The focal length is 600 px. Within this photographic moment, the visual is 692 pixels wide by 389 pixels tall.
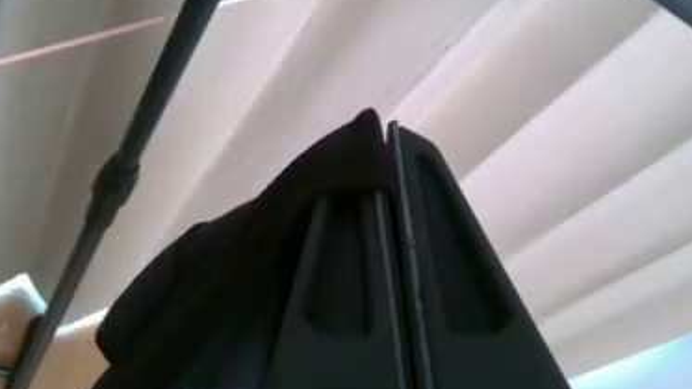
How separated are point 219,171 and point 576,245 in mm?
563

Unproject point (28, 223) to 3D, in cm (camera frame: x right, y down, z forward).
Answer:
(-55.2, 5.1, 104.9)

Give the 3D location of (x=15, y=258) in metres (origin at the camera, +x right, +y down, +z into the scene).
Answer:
(-0.624, 0.122, 1.138)

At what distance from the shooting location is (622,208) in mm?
863

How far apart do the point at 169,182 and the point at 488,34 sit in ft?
1.729

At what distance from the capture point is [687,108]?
71.1cm

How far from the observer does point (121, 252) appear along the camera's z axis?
1.069 meters

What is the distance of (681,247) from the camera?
92.9cm

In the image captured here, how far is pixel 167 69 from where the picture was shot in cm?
42.9

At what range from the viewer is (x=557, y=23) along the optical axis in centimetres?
63.3

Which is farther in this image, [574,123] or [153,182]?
[153,182]

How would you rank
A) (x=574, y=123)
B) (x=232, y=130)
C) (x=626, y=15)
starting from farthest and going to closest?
(x=232, y=130), (x=574, y=123), (x=626, y=15)

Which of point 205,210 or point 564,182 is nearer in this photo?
point 564,182

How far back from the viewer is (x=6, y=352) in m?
1.149

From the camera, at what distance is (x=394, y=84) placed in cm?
69.8

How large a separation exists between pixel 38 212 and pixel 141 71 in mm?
454

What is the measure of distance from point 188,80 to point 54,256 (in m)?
0.599

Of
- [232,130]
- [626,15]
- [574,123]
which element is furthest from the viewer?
[232,130]

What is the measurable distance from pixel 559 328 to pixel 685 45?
677 mm

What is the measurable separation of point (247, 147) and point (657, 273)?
0.689 meters

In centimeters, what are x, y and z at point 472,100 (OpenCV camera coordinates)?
(15.2, -11.2, 72.5)

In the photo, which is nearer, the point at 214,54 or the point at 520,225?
the point at 214,54

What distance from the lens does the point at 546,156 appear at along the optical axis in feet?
2.576
